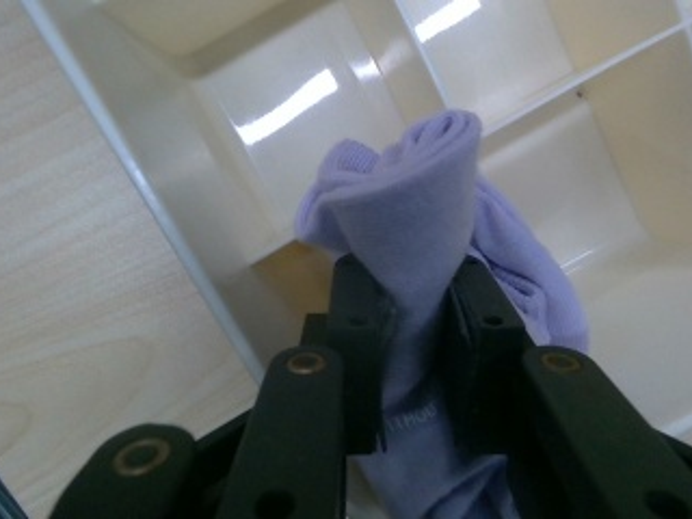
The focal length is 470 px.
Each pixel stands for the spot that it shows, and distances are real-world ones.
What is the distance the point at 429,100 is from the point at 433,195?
0.255 feet

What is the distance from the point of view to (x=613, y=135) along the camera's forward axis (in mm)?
149

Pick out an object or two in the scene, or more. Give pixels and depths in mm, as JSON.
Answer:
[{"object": "lilac sock", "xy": [420, 206], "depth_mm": 85}]

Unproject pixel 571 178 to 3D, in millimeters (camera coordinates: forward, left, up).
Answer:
(156, -77, 27)

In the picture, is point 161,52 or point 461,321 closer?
point 461,321

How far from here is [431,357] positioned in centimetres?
9.8

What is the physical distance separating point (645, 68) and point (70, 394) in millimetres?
204

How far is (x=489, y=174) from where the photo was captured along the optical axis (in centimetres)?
15.5

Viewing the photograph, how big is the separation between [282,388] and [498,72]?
0.423ft

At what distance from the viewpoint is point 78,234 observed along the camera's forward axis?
0.154 metres

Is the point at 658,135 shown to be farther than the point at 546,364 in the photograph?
Yes

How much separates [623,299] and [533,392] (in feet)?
0.283

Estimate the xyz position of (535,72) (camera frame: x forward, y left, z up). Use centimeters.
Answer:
(15.0, -6.2, 6.1)

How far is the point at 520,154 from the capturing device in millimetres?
154

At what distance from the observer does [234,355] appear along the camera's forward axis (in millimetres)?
164

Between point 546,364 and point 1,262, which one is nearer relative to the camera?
point 546,364

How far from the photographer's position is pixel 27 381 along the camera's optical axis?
0.162 meters

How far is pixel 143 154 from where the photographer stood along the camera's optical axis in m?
0.083
